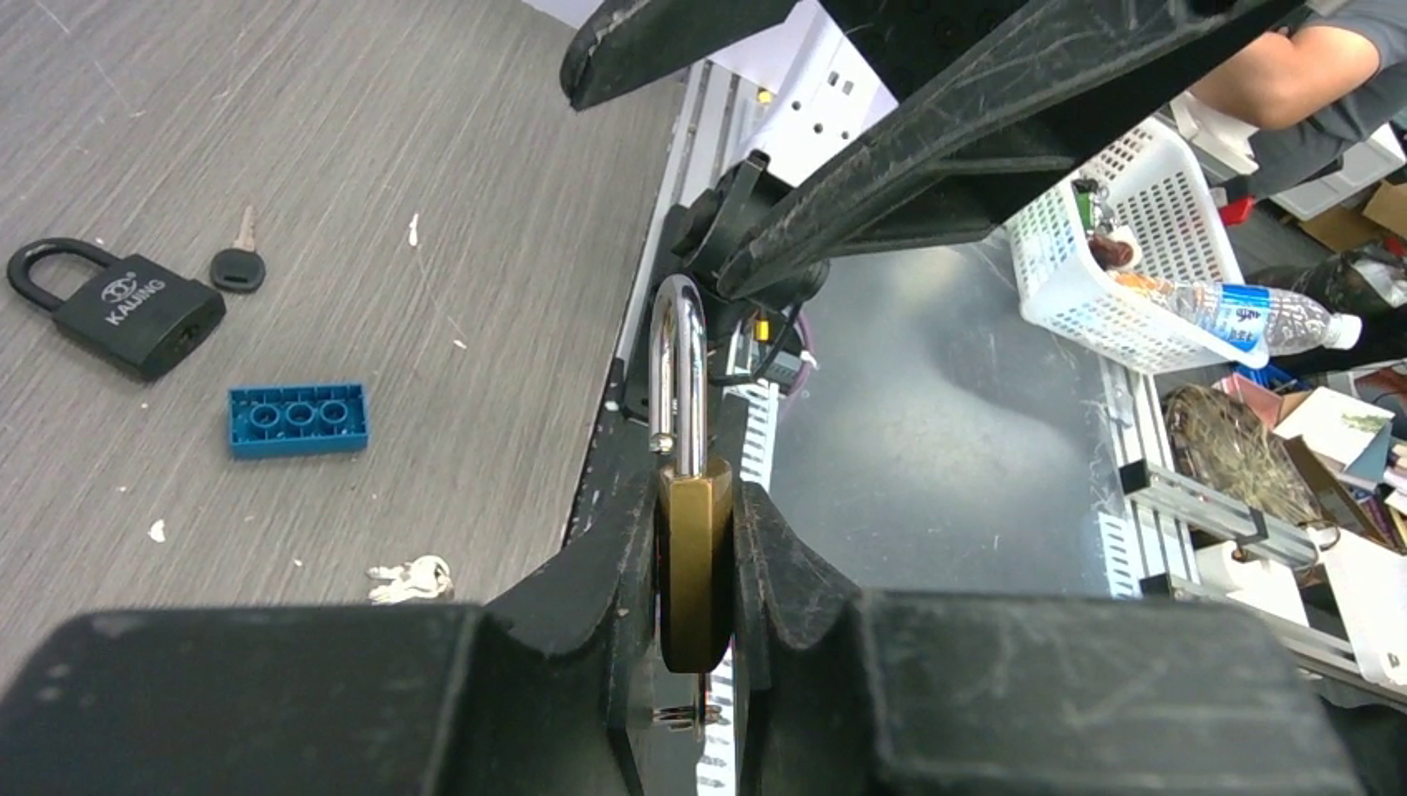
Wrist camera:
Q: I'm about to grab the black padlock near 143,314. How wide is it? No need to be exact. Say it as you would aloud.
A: Five centimetres
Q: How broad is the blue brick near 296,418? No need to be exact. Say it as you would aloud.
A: Four centimetres
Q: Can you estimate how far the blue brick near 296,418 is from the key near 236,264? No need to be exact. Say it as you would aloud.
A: Eleven centimetres
